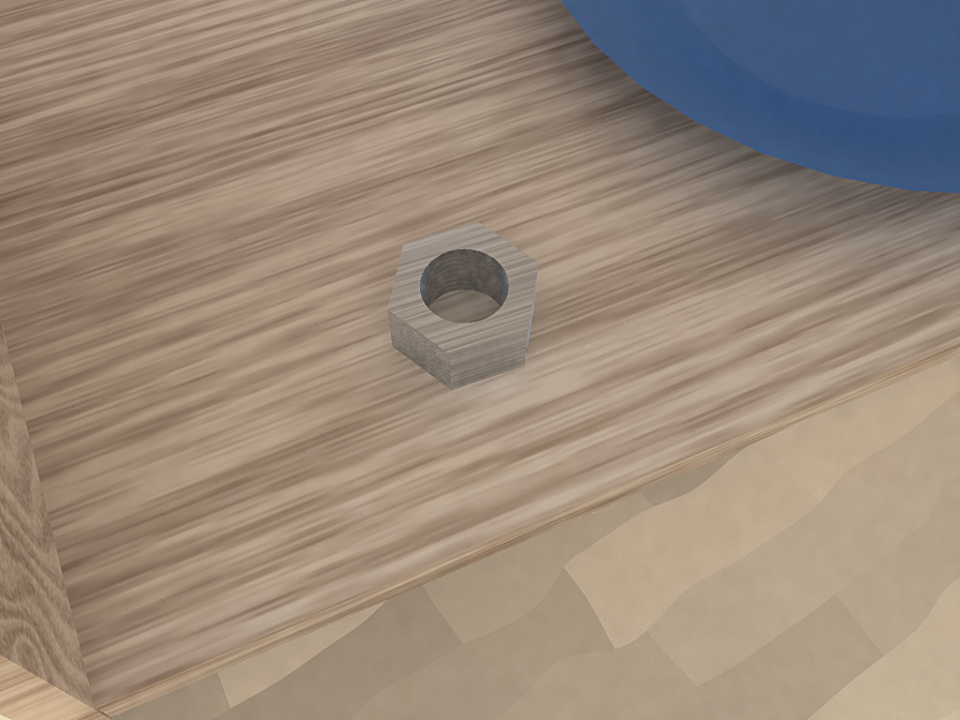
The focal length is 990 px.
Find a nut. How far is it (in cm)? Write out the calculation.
Position in the image: (457, 270)
Opposite edges: (447, 387), (475, 222)
Apparent size = √((475 - 447)² + (387 - 222)²) = 167 px
True size ≈ 4.0 cm
Distance from the camera = focal length × true size / apparent size = 990 × 4.0 / 167 = 23.7 cm
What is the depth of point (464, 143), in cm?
27.1
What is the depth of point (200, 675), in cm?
20.9
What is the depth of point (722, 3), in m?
0.294
